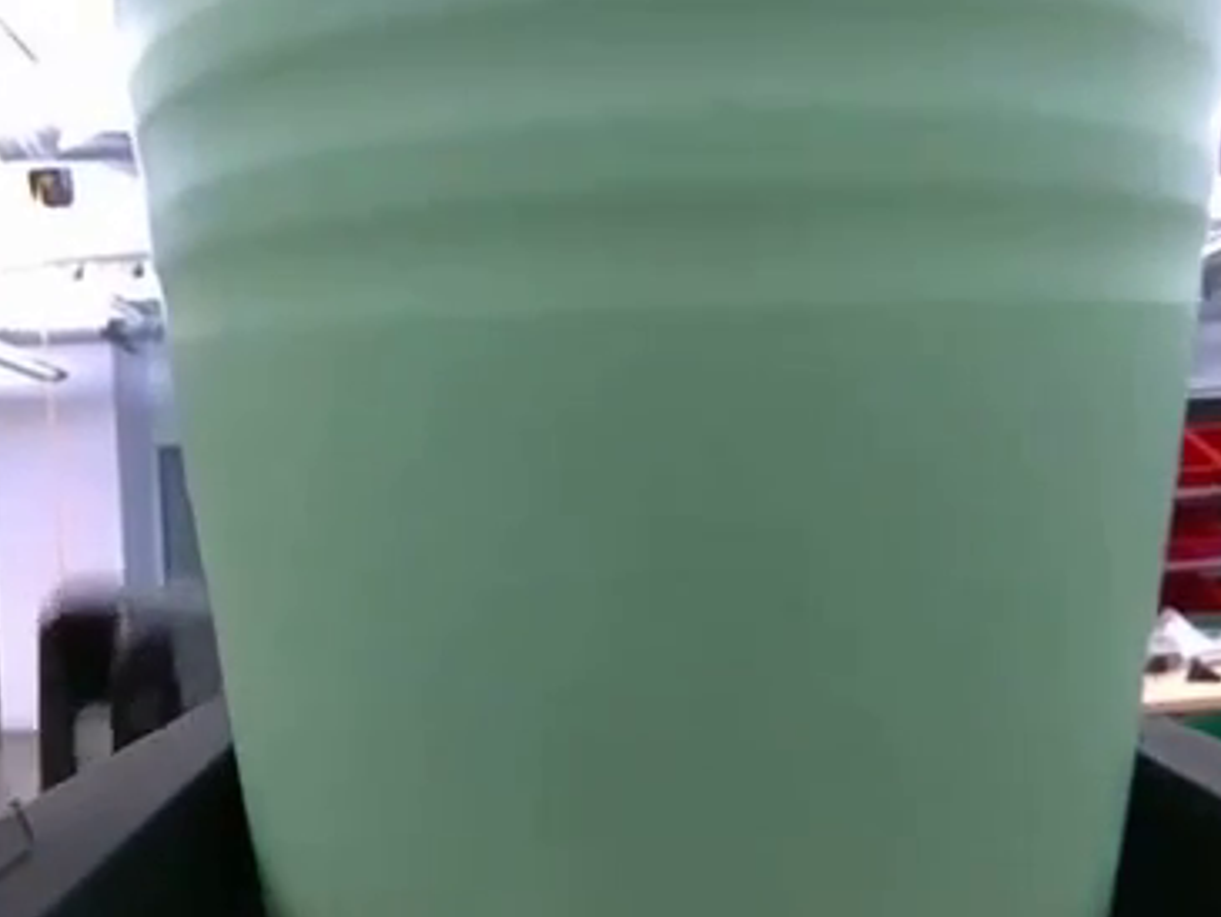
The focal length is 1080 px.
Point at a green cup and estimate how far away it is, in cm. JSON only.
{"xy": [680, 222], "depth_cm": 5.4}
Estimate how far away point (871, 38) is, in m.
0.05
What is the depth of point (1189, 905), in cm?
7.9
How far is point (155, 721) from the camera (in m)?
0.18
